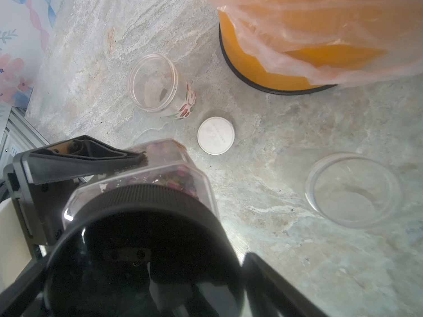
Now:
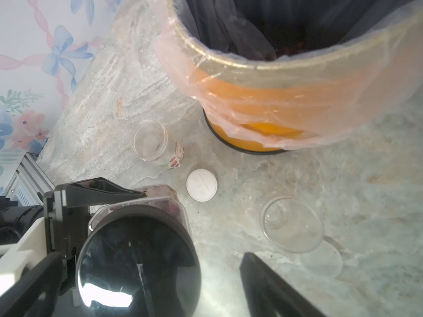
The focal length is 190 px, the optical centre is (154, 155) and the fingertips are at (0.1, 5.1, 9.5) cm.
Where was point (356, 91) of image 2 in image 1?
out of view
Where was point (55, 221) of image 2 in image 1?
[24, 202]
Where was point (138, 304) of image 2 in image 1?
out of view
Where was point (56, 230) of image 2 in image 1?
[28, 214]
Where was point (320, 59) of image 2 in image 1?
out of view
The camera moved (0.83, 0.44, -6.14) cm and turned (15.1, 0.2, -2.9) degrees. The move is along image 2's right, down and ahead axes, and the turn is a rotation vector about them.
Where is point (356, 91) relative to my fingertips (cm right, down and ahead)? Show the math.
Same point in image 1: out of view, so can't triangulate
Estimated depth ≈ 14.6 cm
Right of the camera ≈ 15.6 cm
Down from the camera ≈ -4.6 cm
From the fingertips = (right, down, depth) − fingertips = (15.6, -4.6, 14.6) − (0.1, 5.1, 9.5) = (15.5, -9.7, 5.1) cm
Between the fingers? no
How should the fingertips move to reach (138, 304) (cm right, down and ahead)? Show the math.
Same point in image 1: out of view, so can't triangulate
Estimated depth ≈ 12.3 cm
Right of the camera ≈ -1.0 cm
Down from the camera ≈ 9.1 cm
From the fingertips = (right, down, depth) − fingertips = (-1.0, 9.1, 12.3) − (0.1, 5.1, 9.5) = (-1.1, 4.0, 2.8) cm
Between the fingers? no
